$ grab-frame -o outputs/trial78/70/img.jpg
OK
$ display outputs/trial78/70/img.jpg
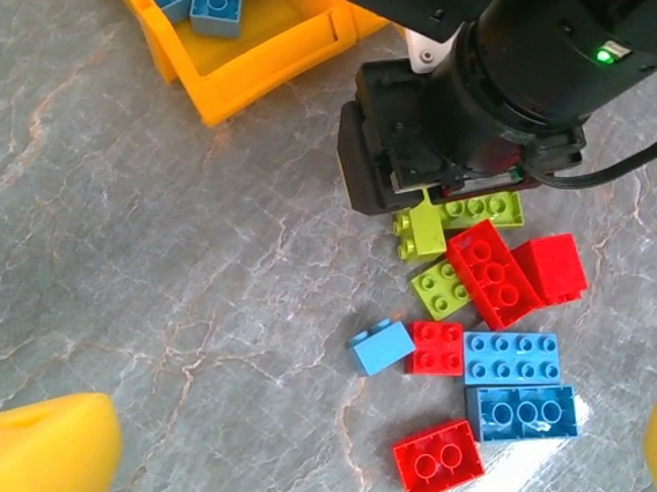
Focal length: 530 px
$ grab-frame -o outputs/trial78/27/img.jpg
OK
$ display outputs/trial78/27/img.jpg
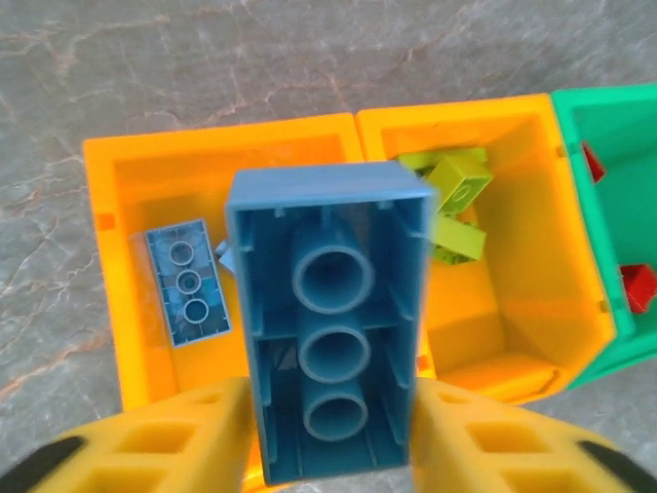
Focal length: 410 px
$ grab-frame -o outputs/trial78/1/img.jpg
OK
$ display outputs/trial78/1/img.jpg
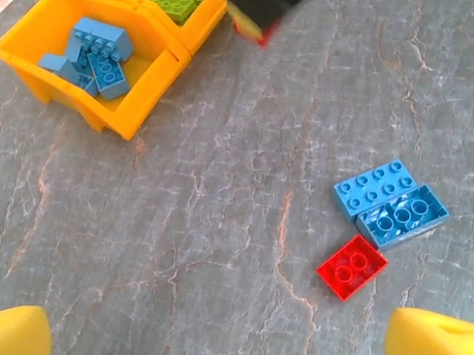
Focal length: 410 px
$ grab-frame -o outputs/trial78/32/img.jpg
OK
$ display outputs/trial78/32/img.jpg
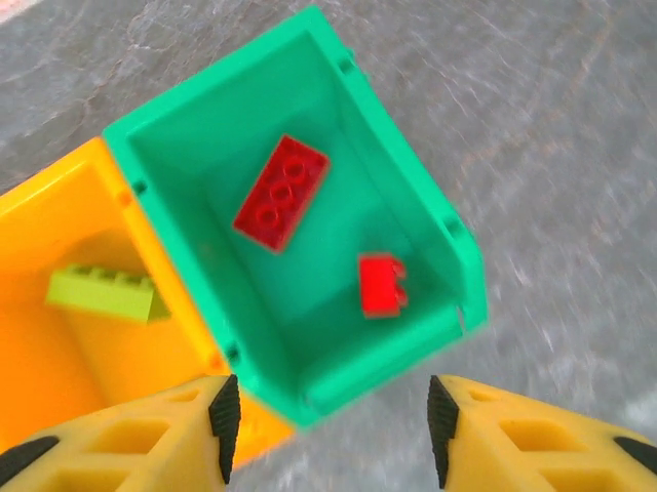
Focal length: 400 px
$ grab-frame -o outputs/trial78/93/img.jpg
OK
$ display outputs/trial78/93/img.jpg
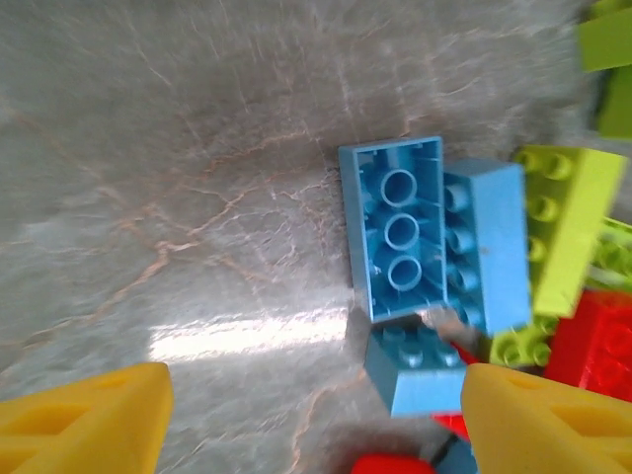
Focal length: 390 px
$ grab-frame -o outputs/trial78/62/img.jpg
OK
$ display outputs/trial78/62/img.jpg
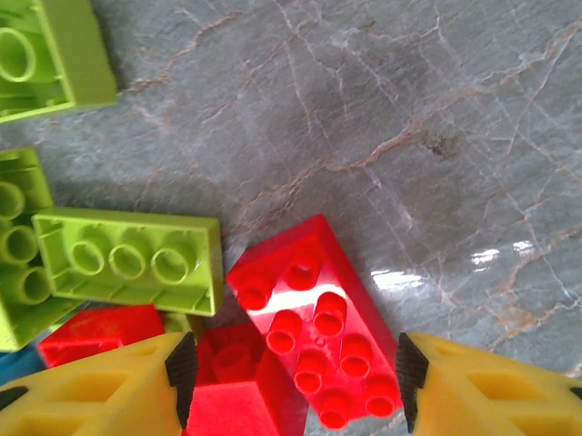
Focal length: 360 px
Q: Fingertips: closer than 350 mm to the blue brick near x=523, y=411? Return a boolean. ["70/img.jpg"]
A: true
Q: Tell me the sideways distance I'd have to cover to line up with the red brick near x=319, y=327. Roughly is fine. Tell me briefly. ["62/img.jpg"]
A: Just about 7 mm to the right.
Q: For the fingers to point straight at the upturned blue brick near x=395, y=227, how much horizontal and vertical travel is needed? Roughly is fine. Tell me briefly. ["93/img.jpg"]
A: 29 mm to the right and 12 mm up should do it.
